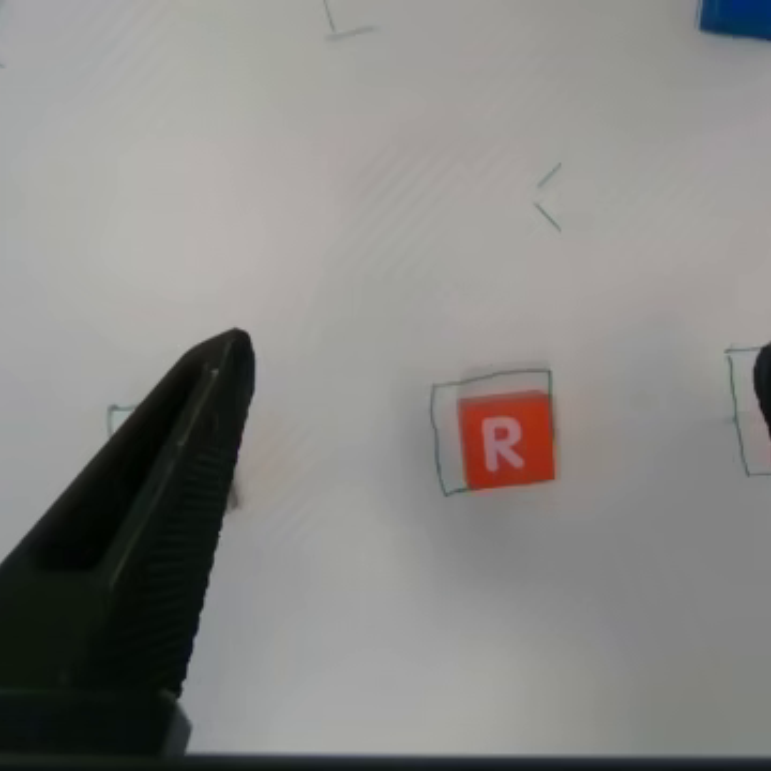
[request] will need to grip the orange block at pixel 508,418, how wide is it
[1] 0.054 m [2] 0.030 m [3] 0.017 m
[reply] 2
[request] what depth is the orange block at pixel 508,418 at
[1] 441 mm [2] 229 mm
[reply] 2
